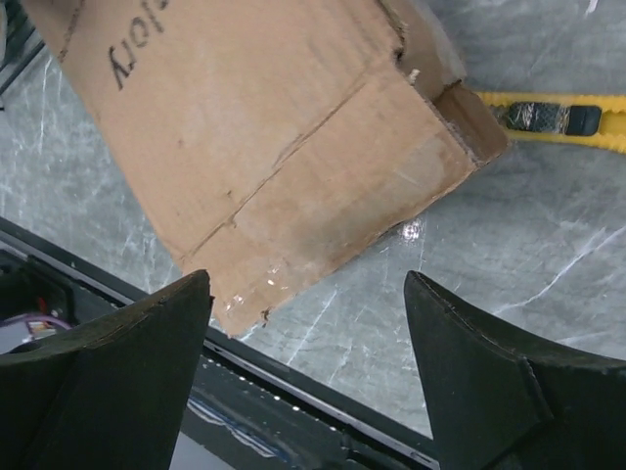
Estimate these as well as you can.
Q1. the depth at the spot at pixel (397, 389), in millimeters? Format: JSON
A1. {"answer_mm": 282}

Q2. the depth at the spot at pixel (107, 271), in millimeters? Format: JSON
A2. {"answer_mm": 451}

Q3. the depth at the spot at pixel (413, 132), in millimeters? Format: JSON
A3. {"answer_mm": 132}

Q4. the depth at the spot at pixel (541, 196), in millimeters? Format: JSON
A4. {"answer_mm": 208}

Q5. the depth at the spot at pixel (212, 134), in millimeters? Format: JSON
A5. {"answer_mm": 181}

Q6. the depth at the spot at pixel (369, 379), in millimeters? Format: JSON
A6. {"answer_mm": 292}

